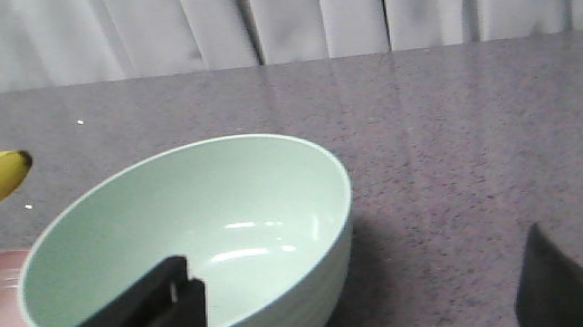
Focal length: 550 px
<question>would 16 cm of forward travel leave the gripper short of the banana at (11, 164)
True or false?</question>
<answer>True.</answer>
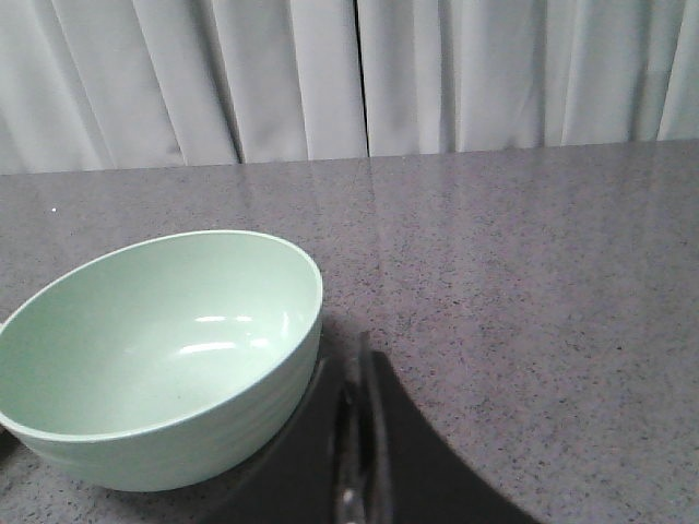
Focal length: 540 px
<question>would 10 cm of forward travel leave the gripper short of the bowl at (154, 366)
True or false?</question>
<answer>True.</answer>
